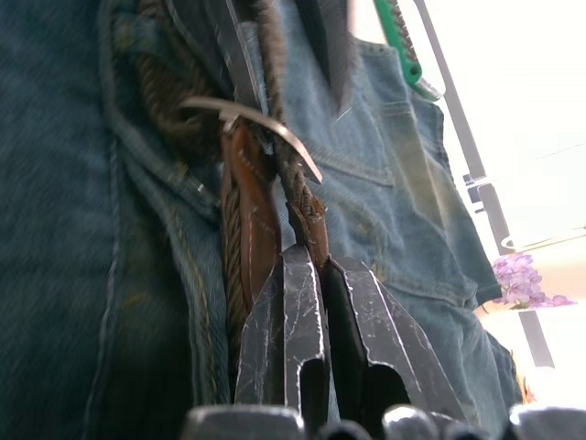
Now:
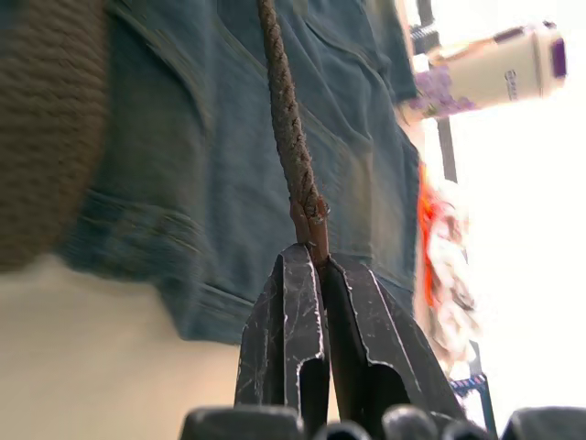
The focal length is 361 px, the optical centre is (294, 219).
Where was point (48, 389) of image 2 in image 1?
out of view
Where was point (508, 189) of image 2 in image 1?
out of view
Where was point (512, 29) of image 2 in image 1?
out of view
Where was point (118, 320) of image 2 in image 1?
out of view
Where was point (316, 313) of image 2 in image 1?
on the gripper
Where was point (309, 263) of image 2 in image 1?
on the gripper
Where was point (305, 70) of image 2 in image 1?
hidden
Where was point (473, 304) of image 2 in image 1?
out of view
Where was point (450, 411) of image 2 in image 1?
on the gripper
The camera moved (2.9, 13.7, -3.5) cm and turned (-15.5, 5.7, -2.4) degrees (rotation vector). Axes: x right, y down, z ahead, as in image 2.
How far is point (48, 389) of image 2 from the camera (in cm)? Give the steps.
Match in image 1: out of view, so can't triangulate
Depth by eye ≈ 10.7 cm
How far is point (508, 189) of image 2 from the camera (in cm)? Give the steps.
Match in image 1: out of view, so can't triangulate
Depth by eye ≈ 68.3 cm
